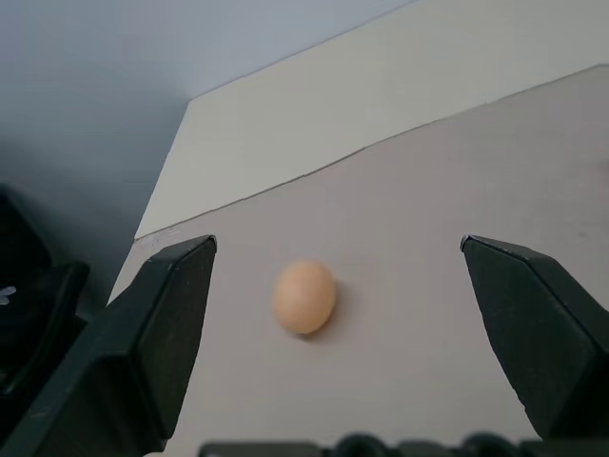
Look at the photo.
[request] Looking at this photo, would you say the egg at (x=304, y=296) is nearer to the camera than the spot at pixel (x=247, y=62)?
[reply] Yes.
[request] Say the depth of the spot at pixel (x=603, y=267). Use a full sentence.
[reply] From where the picture was taken, the spot at pixel (x=603, y=267) is about 20.1 cm away.
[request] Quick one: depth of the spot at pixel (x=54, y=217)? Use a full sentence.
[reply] The spot at pixel (x=54, y=217) lies at roughly 89.5 cm from the camera.
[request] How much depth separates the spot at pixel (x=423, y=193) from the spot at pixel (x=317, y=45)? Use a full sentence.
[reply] The offset in depth of the spot at pixel (x=317, y=45) relative to the spot at pixel (x=423, y=193) is 37.6 cm.
